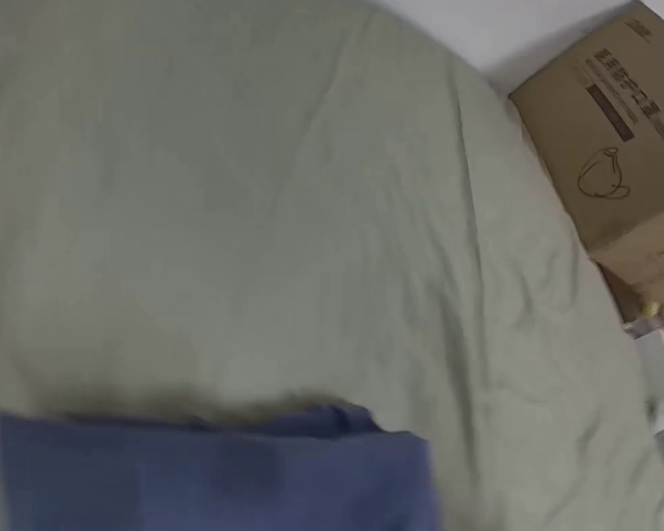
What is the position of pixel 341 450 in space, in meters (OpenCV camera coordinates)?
(0.002, 0.099, 0.192)

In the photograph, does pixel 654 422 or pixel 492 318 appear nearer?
pixel 492 318

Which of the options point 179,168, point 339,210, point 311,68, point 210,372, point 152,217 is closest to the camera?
point 210,372

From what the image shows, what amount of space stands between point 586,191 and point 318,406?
0.790 m

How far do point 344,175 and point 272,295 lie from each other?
154mm

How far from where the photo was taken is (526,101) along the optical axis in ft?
3.120

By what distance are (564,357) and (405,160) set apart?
1.011 ft

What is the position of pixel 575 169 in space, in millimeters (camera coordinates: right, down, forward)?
(536, -252, 759)

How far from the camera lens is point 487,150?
60.9 centimetres

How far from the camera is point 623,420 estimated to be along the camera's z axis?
1.356 ft

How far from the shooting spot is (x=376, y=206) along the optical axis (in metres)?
0.357

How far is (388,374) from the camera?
260 mm

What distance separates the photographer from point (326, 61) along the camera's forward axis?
47.2 centimetres

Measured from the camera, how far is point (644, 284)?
754 millimetres

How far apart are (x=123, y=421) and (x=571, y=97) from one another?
42.71 inches

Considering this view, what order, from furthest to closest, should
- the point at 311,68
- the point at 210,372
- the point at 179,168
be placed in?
the point at 311,68 → the point at 179,168 → the point at 210,372

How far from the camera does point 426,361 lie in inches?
11.19

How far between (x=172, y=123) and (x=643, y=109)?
2.906 ft

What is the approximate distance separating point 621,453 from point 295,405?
0.463m

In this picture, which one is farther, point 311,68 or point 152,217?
point 311,68

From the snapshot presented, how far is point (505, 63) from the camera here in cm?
94.0

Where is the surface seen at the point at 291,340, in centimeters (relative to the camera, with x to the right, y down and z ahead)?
(-2.7, 4.6, 24.1)

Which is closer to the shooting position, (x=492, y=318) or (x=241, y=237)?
(x=241, y=237)
